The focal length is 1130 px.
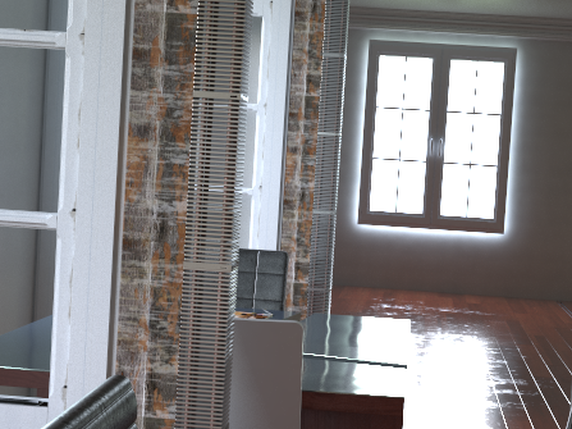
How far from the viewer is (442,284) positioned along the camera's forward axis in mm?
12257

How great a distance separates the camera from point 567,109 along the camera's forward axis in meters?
12.0

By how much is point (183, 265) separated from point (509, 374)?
5230 millimetres

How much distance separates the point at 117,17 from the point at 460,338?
6691 mm

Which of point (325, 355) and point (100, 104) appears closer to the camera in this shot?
point (100, 104)

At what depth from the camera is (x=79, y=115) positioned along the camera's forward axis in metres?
2.73

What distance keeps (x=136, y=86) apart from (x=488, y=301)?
9.35 meters

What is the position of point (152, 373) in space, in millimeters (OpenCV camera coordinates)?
(-315, 377, 2712)

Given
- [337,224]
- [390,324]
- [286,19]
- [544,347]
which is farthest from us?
[337,224]

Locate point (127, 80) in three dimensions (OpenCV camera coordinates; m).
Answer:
(-0.37, -0.32, 2.72)

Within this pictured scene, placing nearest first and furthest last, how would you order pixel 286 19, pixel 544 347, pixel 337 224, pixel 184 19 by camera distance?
pixel 184 19 < pixel 286 19 < pixel 544 347 < pixel 337 224

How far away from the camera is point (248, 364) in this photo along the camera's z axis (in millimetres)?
3062

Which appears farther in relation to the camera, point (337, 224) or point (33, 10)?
point (337, 224)

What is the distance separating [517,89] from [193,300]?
991 centimetres

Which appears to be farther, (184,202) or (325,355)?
(325,355)

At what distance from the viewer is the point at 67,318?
2754mm

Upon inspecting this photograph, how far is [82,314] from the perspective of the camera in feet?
8.98

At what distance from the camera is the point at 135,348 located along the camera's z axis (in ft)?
8.91

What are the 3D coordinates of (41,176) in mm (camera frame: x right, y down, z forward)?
(-585, -92, 2763)

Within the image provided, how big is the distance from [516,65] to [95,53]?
32.4 feet

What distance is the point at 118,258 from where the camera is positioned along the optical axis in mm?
2737

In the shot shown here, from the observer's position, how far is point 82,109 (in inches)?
107

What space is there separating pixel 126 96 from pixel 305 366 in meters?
1.40
